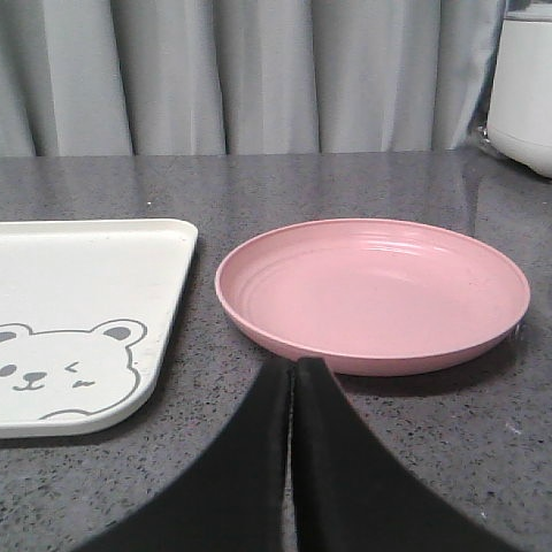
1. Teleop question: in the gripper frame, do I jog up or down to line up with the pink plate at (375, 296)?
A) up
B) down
B)
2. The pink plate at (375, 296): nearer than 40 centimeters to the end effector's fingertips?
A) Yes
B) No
A)
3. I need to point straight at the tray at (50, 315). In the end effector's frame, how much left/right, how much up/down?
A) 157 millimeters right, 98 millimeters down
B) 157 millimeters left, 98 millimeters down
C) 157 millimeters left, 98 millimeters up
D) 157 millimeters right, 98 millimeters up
B)
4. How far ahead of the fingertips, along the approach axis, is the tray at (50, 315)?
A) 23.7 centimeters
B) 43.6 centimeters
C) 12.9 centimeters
A)
